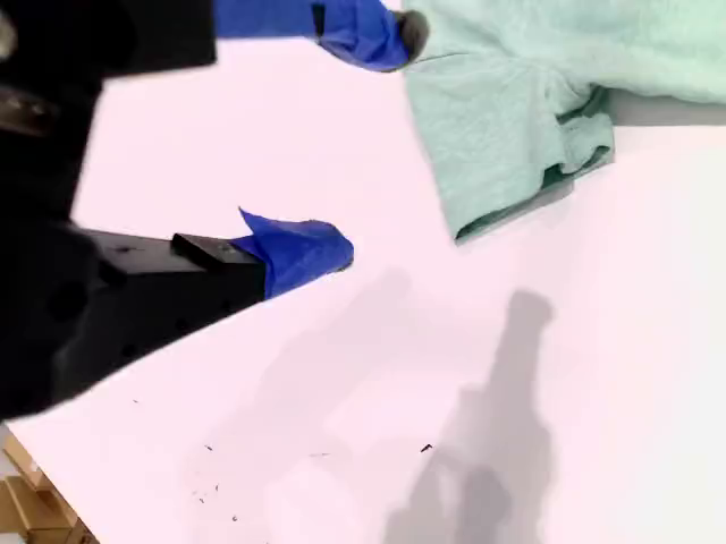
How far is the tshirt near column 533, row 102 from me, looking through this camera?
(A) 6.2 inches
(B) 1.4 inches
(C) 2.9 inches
A

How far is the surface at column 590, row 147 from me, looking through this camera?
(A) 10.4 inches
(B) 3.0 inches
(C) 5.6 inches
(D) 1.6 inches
C

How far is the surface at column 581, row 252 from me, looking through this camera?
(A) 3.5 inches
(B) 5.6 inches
B

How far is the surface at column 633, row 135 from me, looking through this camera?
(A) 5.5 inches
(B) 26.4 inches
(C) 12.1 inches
A

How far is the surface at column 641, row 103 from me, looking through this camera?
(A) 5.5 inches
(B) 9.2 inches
A

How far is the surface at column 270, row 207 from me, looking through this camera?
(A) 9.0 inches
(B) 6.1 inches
A

